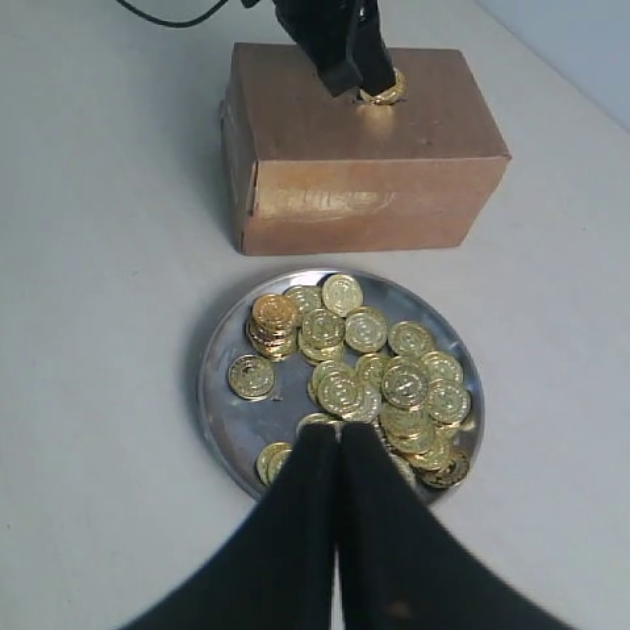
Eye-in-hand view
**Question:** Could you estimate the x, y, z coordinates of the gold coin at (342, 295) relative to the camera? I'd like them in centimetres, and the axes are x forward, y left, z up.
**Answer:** (49.9, -0.7, -0.4)

